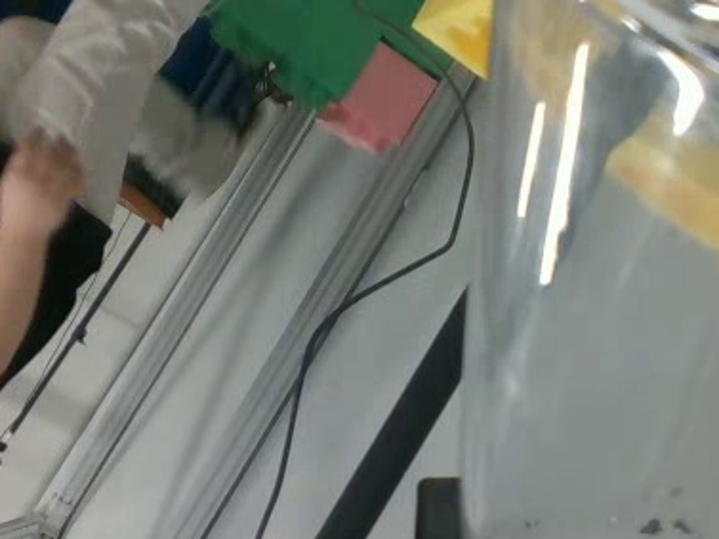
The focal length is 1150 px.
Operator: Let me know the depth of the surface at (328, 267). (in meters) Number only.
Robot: 2.31
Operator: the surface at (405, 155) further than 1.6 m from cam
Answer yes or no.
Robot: Yes.
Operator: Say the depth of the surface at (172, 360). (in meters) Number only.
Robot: 3.24
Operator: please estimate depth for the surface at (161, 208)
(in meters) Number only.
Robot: 2.70
